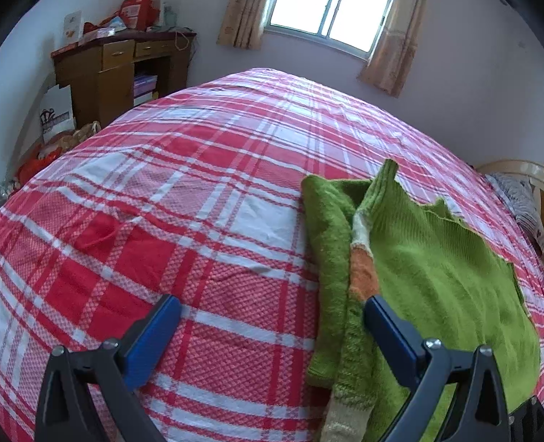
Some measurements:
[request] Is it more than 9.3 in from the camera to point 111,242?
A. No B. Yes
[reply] A. No
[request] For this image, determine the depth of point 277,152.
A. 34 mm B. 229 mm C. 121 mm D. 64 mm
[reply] B. 229 mm
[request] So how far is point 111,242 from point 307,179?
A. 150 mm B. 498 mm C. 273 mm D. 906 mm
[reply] A. 150 mm
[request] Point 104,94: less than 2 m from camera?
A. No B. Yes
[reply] B. Yes
